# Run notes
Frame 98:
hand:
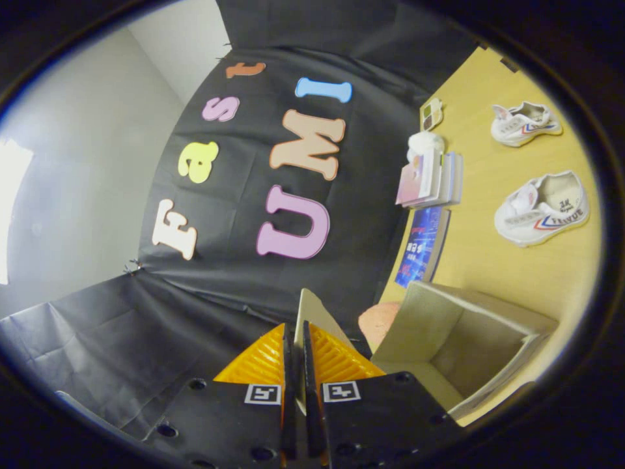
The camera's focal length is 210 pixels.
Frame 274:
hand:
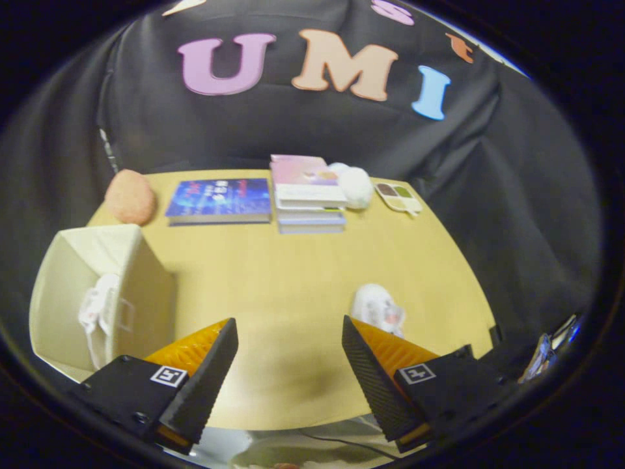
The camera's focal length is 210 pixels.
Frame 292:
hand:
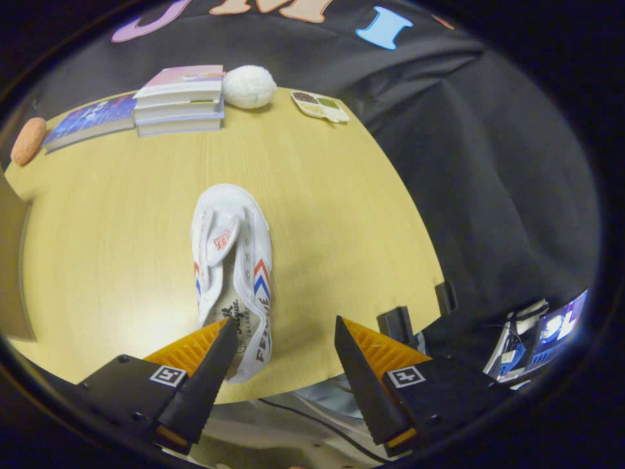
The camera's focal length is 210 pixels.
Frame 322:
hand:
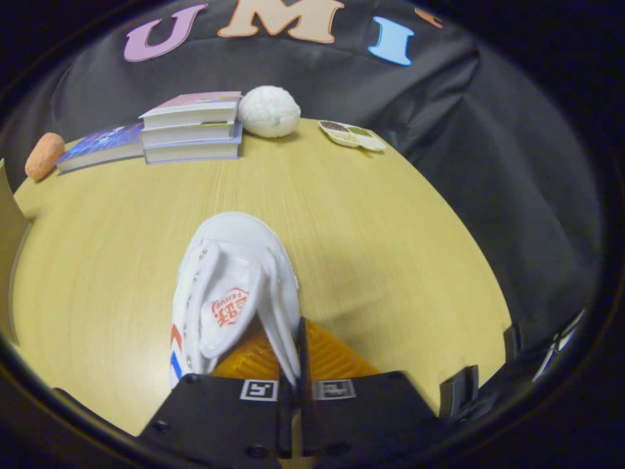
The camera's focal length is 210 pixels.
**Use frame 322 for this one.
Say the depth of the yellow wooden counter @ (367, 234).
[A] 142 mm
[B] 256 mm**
B

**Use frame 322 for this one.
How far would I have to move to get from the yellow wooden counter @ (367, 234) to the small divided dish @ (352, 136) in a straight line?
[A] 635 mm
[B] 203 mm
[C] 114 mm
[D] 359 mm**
D

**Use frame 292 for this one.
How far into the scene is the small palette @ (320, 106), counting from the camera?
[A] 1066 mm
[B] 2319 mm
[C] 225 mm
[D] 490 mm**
D

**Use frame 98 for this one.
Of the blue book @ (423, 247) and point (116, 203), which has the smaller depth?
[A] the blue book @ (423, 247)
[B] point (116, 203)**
A

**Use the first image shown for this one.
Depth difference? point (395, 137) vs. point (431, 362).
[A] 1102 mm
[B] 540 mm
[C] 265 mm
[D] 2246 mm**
B

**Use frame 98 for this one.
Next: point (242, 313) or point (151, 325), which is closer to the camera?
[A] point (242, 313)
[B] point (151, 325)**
B

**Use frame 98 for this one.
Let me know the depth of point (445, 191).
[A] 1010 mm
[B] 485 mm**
B

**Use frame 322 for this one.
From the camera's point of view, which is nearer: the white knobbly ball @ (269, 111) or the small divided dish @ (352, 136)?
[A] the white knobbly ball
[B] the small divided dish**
A

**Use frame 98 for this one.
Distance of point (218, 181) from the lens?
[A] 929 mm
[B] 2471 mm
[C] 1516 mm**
A

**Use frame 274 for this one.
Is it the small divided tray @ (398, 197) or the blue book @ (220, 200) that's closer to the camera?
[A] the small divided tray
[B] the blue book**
B

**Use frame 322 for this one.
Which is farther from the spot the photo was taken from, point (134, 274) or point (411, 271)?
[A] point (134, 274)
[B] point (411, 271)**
B

